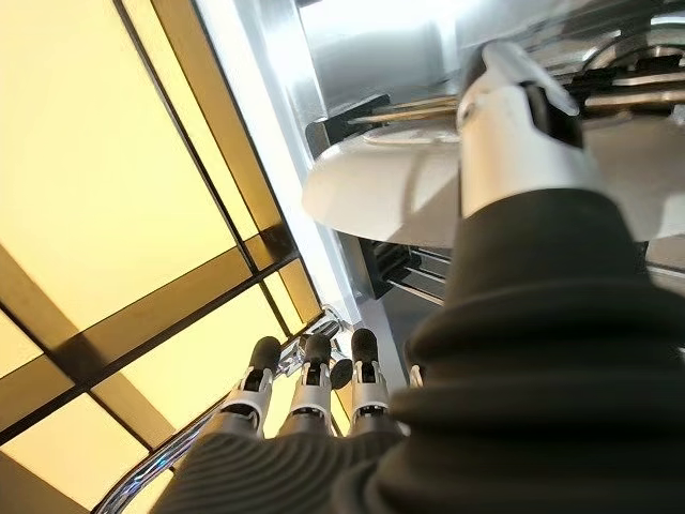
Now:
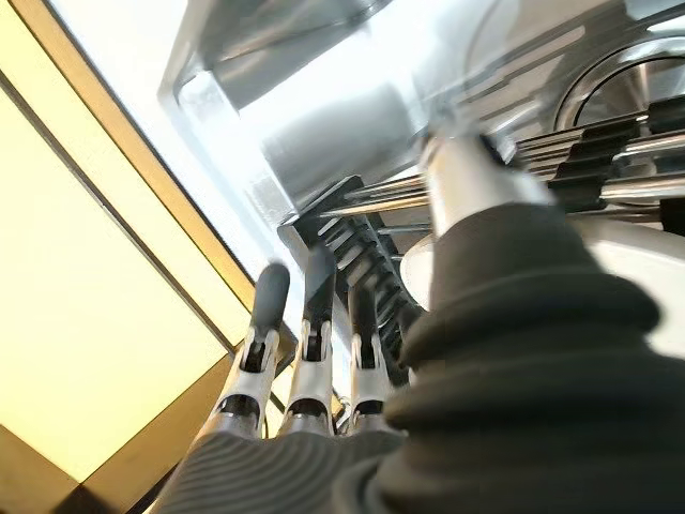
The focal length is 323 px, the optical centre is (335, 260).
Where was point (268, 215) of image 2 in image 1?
[301, 115]
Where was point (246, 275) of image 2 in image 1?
[267, 178]
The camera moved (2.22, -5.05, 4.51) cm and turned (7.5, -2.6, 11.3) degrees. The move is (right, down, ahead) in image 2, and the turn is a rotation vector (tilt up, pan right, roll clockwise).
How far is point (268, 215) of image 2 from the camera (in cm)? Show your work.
Match in image 1: (301, 115)
Lens distortion: small
Without the rotation = (301, 115) rotated by (-7.5, 2.6, -11.3) degrees = (295, 171)
Parallax in y = 171 - 215 = -44 px
Pixels from centre = 171 - 260 = -89 px
Depth = (focal length * move down - pixels from centre * move ahead) / parallax = (323 * (-5.05) - (-89) * 4.51) / (-44) = (-1631.15 - (-401.39)) / (-44) = -1229.76 / (-44) = 27.9 cm
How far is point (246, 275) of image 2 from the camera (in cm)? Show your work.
Match in image 1: (267, 178)
Lens distortion: small
Without the rotation = (267, 178) rotated by (-7.5, 2.6, -11.3) degrees = (273, 235)
Parallax in y = 235 - 275 = -40 px
Pixels from centre = 235 - 260 = -25 px
Depth = (focal length * move down - pixels from centre * move ahead) / parallax = (323 * (-5.05) - (-25) * 4.51) / (-40) = (-1631.15 - (-112.75)) / (-40) = -1518.4 / (-40) = 38.0 cm
